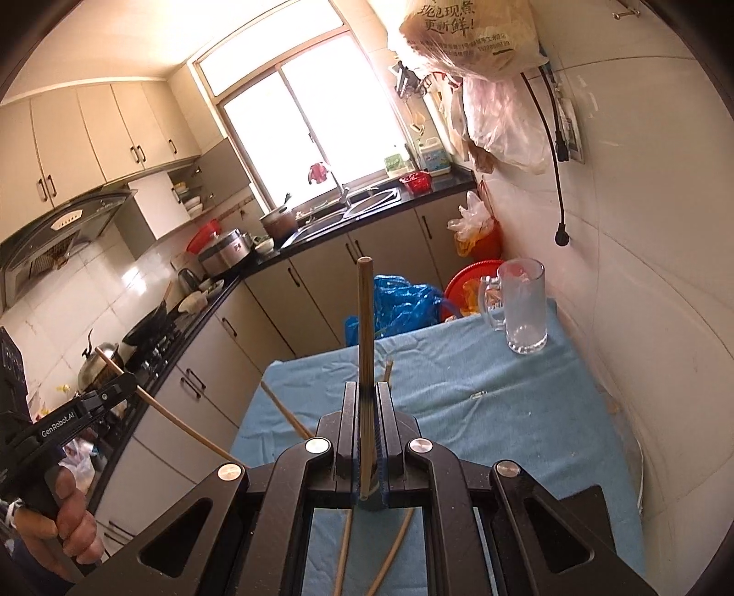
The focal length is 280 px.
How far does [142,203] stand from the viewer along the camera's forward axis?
46.05 inches

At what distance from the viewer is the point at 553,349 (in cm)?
41.1

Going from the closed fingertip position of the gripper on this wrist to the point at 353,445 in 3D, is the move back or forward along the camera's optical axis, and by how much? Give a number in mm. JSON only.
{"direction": "back", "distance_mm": 49}

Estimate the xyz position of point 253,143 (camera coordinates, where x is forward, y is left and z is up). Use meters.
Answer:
(1.683, 0.806, 1.284)

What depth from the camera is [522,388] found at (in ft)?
1.269

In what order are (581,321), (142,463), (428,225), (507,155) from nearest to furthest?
(507,155) < (581,321) < (142,463) < (428,225)

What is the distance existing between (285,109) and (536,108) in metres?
1.817

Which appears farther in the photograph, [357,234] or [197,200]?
[197,200]

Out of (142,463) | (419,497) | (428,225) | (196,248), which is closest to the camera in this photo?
(419,497)

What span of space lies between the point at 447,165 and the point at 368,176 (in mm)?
560

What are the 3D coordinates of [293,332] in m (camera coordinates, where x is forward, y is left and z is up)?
(1.846, 0.455, -0.103)

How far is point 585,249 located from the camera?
0.441m

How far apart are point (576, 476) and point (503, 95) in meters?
0.668

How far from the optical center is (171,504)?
2.368 ft

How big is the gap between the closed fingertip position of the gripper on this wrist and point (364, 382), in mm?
15

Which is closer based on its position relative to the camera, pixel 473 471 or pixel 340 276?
pixel 473 471

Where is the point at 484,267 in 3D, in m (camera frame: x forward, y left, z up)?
(0.890, -0.419, 0.167)

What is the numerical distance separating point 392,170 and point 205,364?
1.617m

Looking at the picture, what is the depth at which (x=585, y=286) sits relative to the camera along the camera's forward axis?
0.488 m

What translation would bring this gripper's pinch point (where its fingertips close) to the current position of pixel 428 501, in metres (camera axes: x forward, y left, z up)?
(-0.067, -0.017, -0.013)

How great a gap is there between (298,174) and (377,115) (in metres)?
0.712

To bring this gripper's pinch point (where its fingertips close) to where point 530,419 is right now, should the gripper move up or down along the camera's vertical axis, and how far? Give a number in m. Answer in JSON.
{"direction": "down", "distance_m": 0.114}

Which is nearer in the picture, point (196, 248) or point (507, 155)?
point (507, 155)

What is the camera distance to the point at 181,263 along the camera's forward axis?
1727 mm

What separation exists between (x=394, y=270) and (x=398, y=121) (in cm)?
104.0

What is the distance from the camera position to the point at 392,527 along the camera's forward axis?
0.300 meters

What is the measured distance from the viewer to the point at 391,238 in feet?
4.613
